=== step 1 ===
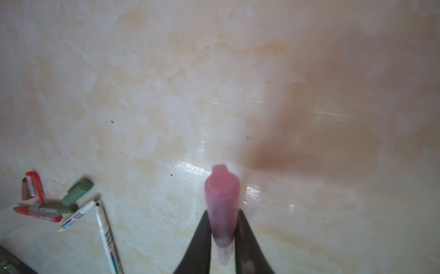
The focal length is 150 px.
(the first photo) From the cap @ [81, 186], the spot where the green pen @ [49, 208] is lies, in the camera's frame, 8.6 cm left, 4.5 cm down and 4.4 cm forward.
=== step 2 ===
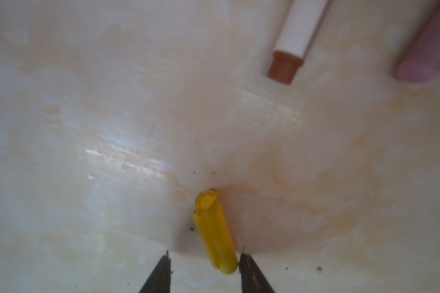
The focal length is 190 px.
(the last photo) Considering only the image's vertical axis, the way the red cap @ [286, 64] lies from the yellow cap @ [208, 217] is up.
